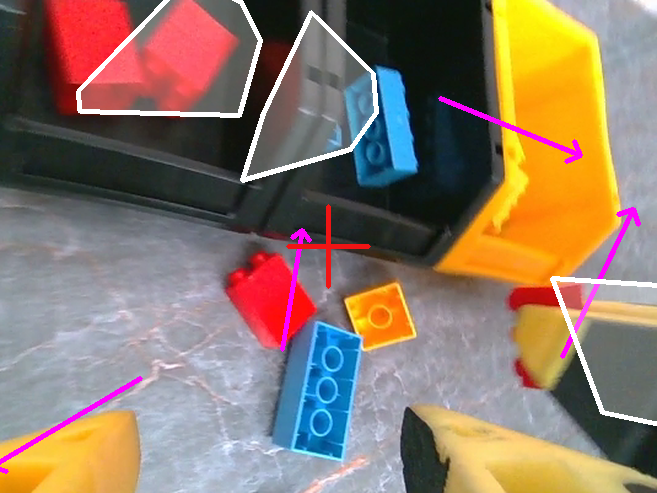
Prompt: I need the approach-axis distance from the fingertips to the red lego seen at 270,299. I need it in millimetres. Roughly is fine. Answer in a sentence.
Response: For the fingertips to be even with the red lego seen at 270,299, the arm must advance 141 mm.

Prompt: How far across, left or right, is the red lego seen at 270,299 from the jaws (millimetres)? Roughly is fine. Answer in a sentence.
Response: Laterally, the red lego seen at 270,299 lies away from the gripper tips by 1 mm to the right.

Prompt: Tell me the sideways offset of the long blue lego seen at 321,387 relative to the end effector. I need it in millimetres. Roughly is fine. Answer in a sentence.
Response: I need to move sideways to line up with the long blue lego seen at 321,387, and the move is 28 mm to the right.

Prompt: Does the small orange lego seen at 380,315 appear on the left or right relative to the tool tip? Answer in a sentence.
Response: Relative to the end effector, the small orange lego seen at 380,315 falls on the right.

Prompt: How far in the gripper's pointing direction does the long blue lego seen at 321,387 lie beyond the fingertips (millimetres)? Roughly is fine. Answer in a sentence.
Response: Projected onto the approach axis, the distance from the fingertips to the long blue lego seen at 321,387 comes to 127 mm.

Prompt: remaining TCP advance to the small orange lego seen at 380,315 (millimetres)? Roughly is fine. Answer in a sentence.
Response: For the fingertips to be even with the small orange lego seen at 380,315, the arm must advance 165 mm.

